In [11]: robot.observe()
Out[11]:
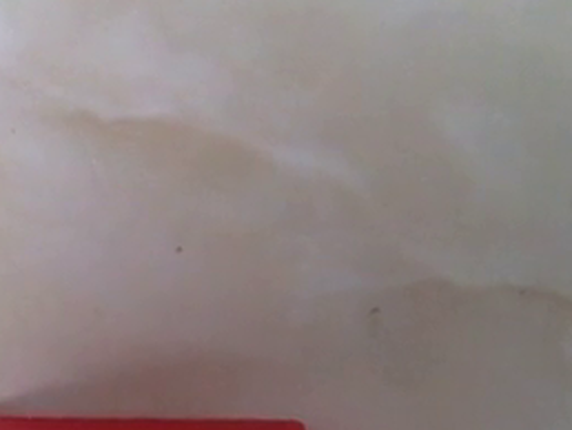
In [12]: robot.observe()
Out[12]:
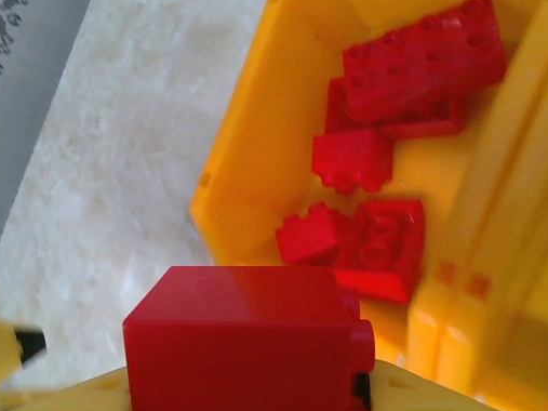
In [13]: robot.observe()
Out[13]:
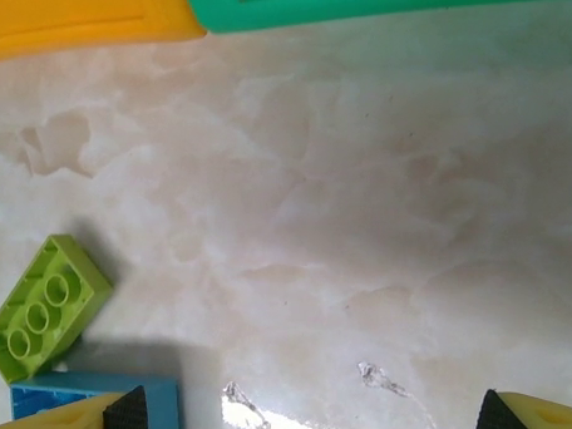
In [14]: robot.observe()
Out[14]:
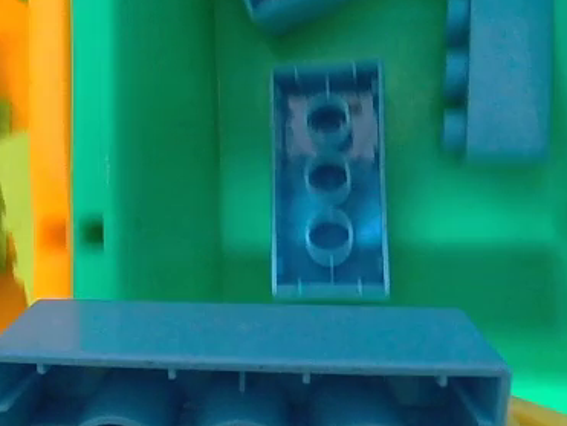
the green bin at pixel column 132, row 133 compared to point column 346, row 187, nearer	The green bin at pixel column 132, row 133.
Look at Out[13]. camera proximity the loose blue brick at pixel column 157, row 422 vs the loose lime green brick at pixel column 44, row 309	The loose blue brick.
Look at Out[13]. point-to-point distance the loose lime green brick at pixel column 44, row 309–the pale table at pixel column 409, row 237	15cm.
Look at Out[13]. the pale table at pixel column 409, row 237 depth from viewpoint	15cm.
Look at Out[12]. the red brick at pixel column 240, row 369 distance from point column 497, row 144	11cm.
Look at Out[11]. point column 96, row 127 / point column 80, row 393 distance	3cm.
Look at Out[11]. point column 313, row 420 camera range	10cm.
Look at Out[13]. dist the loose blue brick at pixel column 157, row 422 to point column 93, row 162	10cm.
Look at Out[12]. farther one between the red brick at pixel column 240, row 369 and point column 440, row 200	Point column 440, row 200.
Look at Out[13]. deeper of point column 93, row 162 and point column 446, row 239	Point column 93, row 162.
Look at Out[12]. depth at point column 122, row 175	37cm.
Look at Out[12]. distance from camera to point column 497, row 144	13cm.
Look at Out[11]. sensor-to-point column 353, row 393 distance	10cm.
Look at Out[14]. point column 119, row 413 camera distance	7cm.
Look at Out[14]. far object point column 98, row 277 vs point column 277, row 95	Point column 277, row 95.
